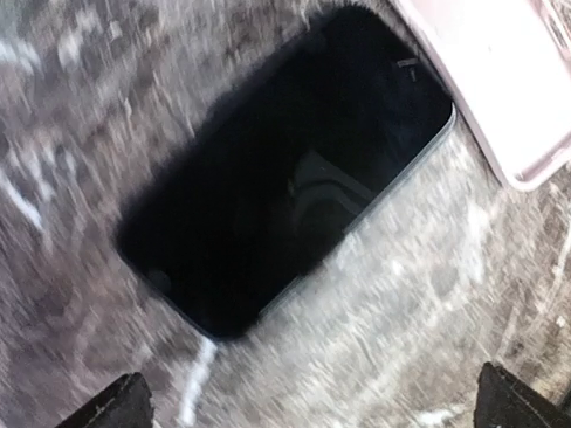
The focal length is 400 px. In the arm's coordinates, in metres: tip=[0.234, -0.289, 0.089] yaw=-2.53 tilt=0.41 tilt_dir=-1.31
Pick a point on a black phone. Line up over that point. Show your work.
Black phone: pixel (318, 132)
Going straight down, the gripper lands at: (287, 306)
Error right in the image ≈ 0.014 m
Error up in the image ≈ 0.073 m
Image right, in the arm's axes = (cos(yaw), sin(yaw)) = (cos(-2.53), sin(-2.53)) = (-0.819, -0.574)
Image up, in the arm's axes = (-sin(yaw), cos(yaw)) = (0.574, -0.819)
Move = error right * image right + error up * image up = 0.014 * (-0.819, -0.574) + 0.073 * (0.574, -0.819) = (0.030, -0.068) m
Target = tip + move = (0.234, -0.289) + (0.030, -0.068) = (0.264, -0.357) m
Length of the move = sqrt(0.030^2 + (-0.068)^2) = 0.074 m
Already lined up (within 0.02 m)? 0.074 >= 0.02, so no
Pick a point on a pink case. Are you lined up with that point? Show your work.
Pink case: pixel (490, 32)
Going straight down, the gripper lands at: (287, 306)
Error right in the image ≈ 0.098 m
Error up in the image ≈ 0.123 m
Image right, in the arm's axes = (cos(yaw), sin(yaw)) = (cos(-2.53), sin(-2.53)) = (-0.819, -0.574)
Image up, in the arm's axes = (-sin(yaw), cos(yaw)) = (0.574, -0.819)
Move = error right * image right + error up * image up = 0.098 * (-0.819, -0.574) + 0.123 * (0.574, -0.819) = (-0.010, -0.157) m
Target = tip + move = (0.234, -0.289) + (-0.010, -0.157) = (0.224, -0.446) m
Length of the move = sqrt((-0.010)^2 + (-0.157)^2) = 0.157 m
Lined up (within 0.02 m)? 0.157 >= 0.02, so no
